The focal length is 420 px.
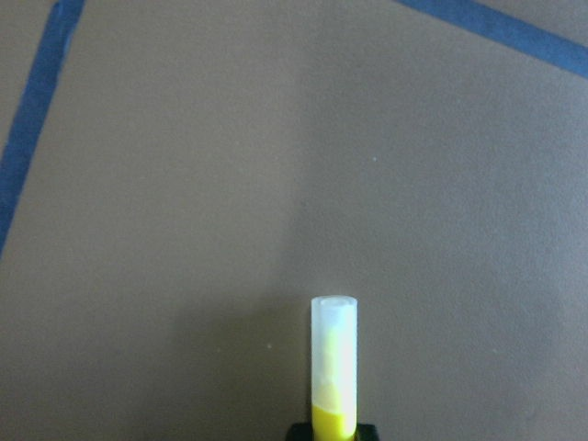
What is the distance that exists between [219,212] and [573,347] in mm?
140

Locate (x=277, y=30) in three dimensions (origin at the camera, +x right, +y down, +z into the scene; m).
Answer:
(-0.006, -0.065, 0.147)

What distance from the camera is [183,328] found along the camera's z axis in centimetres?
15.0

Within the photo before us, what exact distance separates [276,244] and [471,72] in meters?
0.093

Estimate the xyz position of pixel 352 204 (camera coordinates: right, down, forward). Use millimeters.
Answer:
(20, -5, 151)

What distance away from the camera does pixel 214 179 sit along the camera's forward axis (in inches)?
5.84

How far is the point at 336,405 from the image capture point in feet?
0.456

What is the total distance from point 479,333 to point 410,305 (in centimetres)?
2.8

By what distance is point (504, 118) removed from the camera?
152mm

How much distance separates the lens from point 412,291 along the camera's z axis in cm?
15.4

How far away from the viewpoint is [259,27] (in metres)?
0.147

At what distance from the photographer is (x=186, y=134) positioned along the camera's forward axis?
0.147 metres

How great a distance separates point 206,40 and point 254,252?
75 mm

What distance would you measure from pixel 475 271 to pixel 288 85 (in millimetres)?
95

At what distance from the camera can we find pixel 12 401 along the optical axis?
0.486 feet

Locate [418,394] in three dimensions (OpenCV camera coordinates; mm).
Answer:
(45, 64, 156)

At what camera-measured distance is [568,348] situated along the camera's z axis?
0.158 metres

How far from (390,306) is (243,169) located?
0.237 feet
